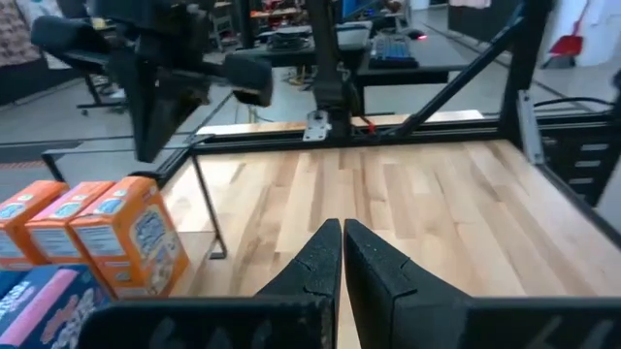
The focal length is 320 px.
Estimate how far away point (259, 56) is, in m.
1.083
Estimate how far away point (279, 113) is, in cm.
317.4
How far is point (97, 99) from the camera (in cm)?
394.5
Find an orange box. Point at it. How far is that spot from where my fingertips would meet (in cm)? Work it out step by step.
Where the fingertips would meet: at (342, 232), depth ≈ 11.0 cm
Orange box: at (123, 227), depth ≈ 29.0 cm
Ahead = object depth - fingertip depth = 29.0 - 11.0 = 18.0 cm
Right of the fingertips ≈ -18.6 cm
Down from the fingertips ≈ 2.7 cm
Total distance = √(ahead² + right² + down²) = √(18.0² + (-18.6)² + 2.7²) = 26.0 cm
